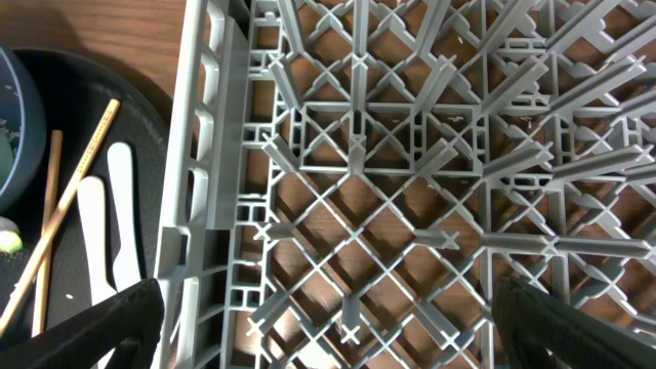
Camera view: the light-blue bowl at (22, 107) left or right of the gripper? -> Left.
Tell me whether the hand should shift up or down, as the wrist camera sees it, to point at the light-blue bowl at (22, 107). -> Up.
how far forward along the tool axis is the light-blue bowl at (22, 107) relative to the finger tips -> 18.6 centimeters.
